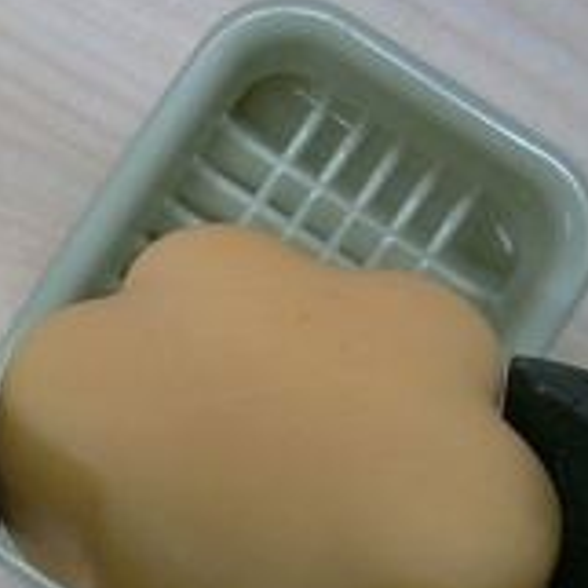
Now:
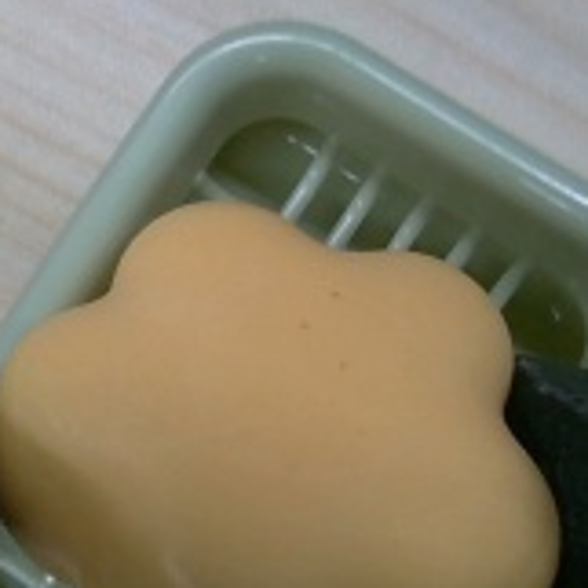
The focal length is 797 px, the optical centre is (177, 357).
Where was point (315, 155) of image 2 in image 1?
[315, 103]
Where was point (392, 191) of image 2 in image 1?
[374, 133]
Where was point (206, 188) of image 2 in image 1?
[227, 129]
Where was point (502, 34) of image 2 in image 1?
[467, 6]
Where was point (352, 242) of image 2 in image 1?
[341, 177]
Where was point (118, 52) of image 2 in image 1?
[153, 14]
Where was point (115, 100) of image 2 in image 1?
[150, 54]
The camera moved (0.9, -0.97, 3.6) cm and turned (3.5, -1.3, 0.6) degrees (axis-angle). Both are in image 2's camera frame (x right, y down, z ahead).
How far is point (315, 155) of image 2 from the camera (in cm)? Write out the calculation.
In image 1: (315, 103)
Lens distortion: small
Corrected for the turn = (315, 103) rotated by (-3.5, 1.3, -0.6) degrees = (329, 153)
Shift in x = 329 - 315 = 14 px
Pixels from centre = 329 - 177 = 152 px
Depth = (focal length * move right - pixels from centre * move ahead) / shift = (797 * 0.9 - 152 * 3.6) / 14 = (717.3 - 547.2) / 14 = 170.1 / 14 = 12.2 cm
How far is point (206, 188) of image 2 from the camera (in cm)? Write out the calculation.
In image 1: (227, 129)
Lens distortion: small
Corrected for the turn = (227, 129) rotated by (-3.5, 1.3, -0.6) degrees = (242, 180)
Shift in x = 242 - 206 = 36 px
Pixels from centre = 242 - 177 = 65 px
Depth = (focal length * move right - pixels from centre * move ahead) / shift = (797 * 0.9 - 65 * 3.6) / 36 = (717.3 - 234) / 36 = 483.3 / 36 = 13.4 cm
